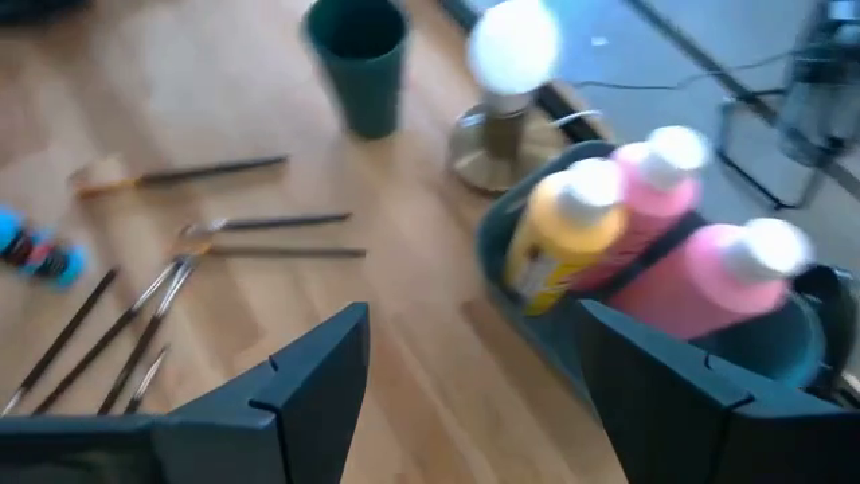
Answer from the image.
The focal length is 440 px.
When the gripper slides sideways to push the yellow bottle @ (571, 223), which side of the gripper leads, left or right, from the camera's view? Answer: right
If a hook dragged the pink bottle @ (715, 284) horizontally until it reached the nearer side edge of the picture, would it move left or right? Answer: right
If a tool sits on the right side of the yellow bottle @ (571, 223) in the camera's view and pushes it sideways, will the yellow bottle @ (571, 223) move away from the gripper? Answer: no
